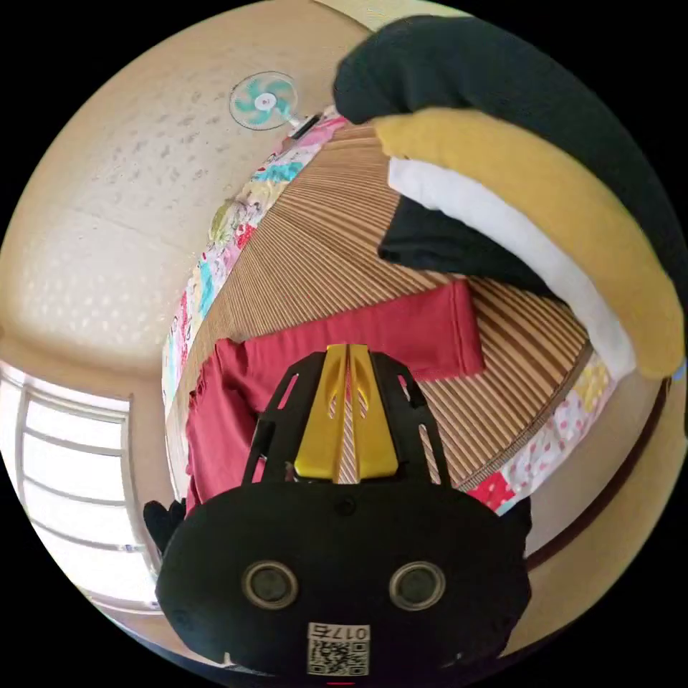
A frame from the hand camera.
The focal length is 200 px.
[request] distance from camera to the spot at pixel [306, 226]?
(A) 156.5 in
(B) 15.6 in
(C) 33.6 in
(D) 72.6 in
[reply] (B) 15.6 in
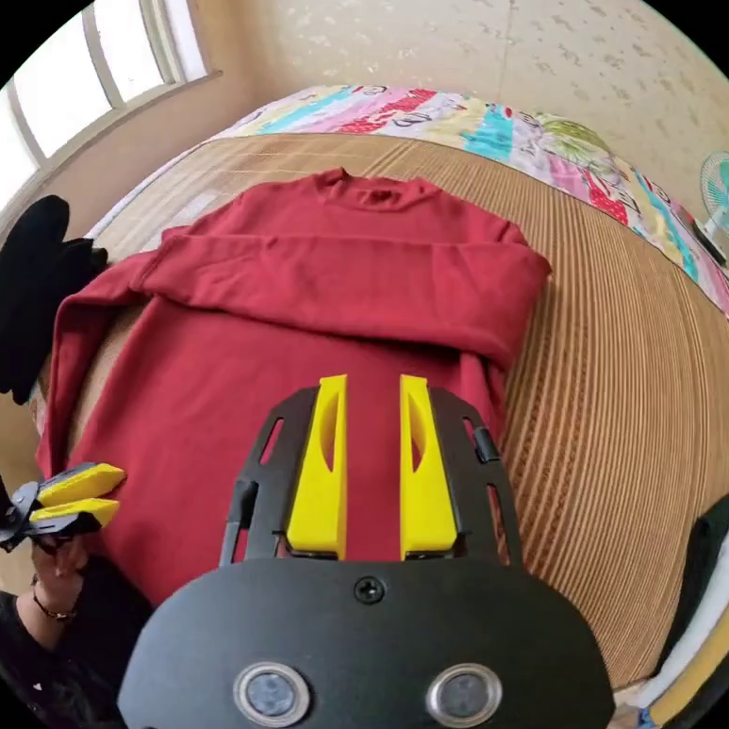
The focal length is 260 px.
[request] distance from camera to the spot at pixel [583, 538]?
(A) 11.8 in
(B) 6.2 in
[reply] (B) 6.2 in
